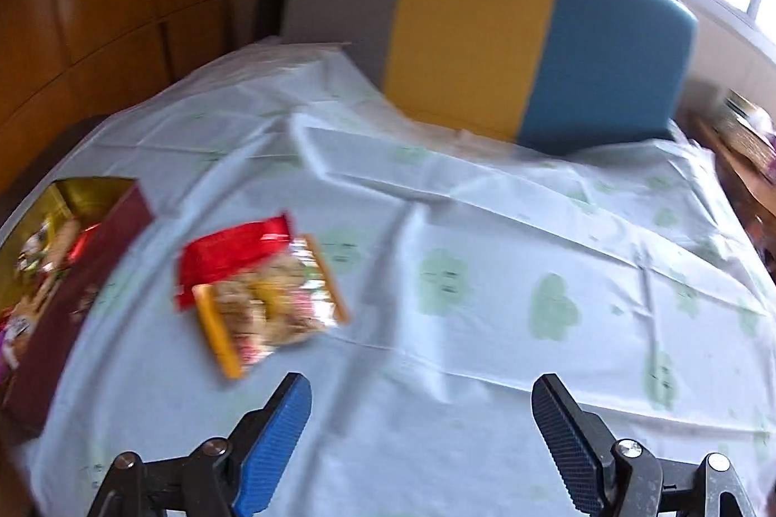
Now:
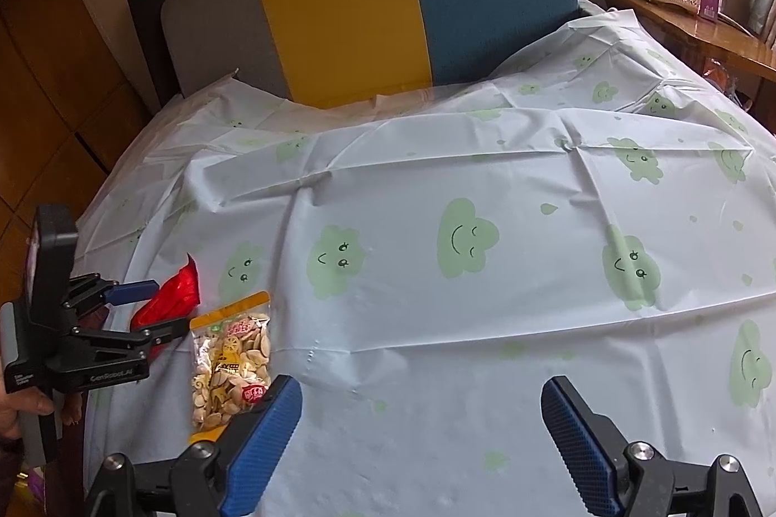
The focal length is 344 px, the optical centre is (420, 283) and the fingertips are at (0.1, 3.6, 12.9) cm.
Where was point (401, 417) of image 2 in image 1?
[473, 438]
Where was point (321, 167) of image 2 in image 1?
[441, 190]
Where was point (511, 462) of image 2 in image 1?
[550, 497]
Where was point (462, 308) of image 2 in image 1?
[540, 366]
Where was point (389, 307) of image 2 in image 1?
[483, 344]
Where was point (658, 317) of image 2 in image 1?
[668, 420]
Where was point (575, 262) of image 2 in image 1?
[625, 360]
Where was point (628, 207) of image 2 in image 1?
[669, 330]
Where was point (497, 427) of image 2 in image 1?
[545, 467]
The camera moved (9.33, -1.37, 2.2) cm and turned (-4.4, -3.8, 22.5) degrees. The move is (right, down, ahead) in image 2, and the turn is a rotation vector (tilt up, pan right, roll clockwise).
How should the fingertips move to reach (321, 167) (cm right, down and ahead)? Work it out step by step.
Same point in image 1: (441, 190)
Lens distortion: too large to triangulate
Estimated depth ≈ 30.3 cm
Right of the camera ≈ -9.4 cm
Down from the camera ≈ -11.0 cm
From the fingertips = (right, down, depth) - fingertips = (-9.4, -11.0, 30.3) - (0.1, 3.6, 12.9) = (-9.5, -14.6, 17.4) cm
Would closing now pinch that exact spot? no
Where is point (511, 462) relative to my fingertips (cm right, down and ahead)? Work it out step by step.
Same point in image 1: (550, 497)
Lens distortion: too large to triangulate
Estimated depth ≈ 16.3 cm
Right of the camera ≈ 4.9 cm
Down from the camera ≈ 9.6 cm
From the fingertips = (right, down, depth) - fingertips = (4.9, 9.6, 16.3) - (0.1, 3.6, 12.9) = (4.8, 6.0, 3.4) cm
Would closing now pinch that exact spot? no
